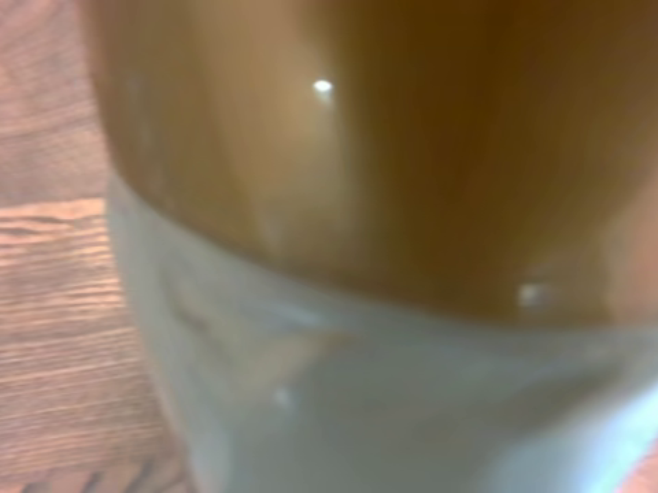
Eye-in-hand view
Operator: What's the spatial distance between the surface at x=140, y=269 and the surface at x=285, y=167?
Robot: About 10.4cm.
Operator: Tell me the distance from the viewpoint to the surface at x=285, y=167.
Robot: About 26.9cm.
Operator: Tell me the distance from the viewpoint to the surface at x=501, y=49.
Robot: About 26.3cm.
Operator: Is the surface at x=63, y=155 less than 10cm out from the lens?
Robot: No.
Operator: Tell me how far it is between the surface at x=616, y=238 and the surface at x=501, y=49.
Robot: About 14.1cm.
Operator: Give me the depth of the surface at x=43, y=293.
Robot: About 25.7cm.
Operator: I want to know how far the surface at x=616, y=238 is from the camera.
Robot: About 28.2cm.
